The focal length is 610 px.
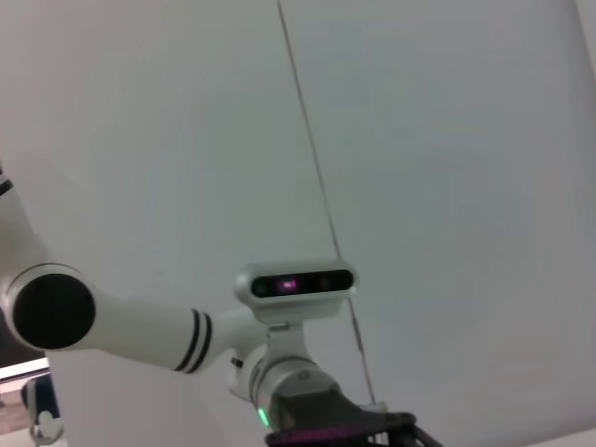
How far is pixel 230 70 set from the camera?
2.578 ft

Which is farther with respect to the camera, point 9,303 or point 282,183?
point 282,183

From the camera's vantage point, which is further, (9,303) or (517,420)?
(517,420)

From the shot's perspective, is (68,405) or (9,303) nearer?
(9,303)

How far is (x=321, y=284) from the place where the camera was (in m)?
0.477

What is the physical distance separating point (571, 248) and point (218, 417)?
50.5 centimetres

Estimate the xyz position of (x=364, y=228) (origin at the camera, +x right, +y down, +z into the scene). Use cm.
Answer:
(8.6, 0.7, 79.6)

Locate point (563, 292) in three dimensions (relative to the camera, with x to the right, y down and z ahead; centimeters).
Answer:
(34.8, 9.1, 81.4)

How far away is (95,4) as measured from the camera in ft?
2.528

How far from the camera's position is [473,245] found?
80.8cm

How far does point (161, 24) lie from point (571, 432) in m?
0.746

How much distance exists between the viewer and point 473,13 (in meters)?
0.812

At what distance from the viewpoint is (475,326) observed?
805mm

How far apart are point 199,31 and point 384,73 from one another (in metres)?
0.244

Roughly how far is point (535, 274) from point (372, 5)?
412 mm

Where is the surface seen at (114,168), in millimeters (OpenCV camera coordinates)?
(-230, -69, 771)

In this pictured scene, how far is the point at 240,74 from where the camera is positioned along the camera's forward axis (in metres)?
0.787

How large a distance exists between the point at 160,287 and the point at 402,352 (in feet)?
1.051

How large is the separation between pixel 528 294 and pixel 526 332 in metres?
0.050

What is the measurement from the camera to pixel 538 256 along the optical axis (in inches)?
32.01

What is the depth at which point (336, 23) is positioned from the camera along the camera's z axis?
798 mm
